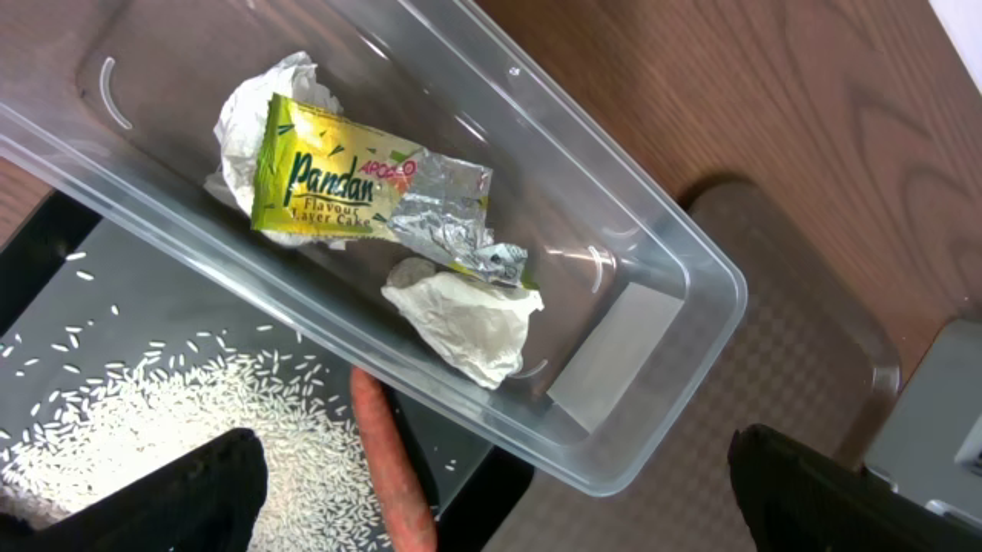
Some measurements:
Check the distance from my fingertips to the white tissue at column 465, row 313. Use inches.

6.6 inches

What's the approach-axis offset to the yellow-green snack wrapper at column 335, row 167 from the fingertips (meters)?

0.151 meters

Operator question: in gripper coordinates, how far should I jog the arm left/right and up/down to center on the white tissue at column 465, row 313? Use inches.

0.6 inches to the left; 2.4 inches down

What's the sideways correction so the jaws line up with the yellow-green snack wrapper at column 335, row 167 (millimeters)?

71 millimeters to the left

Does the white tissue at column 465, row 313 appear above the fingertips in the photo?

yes

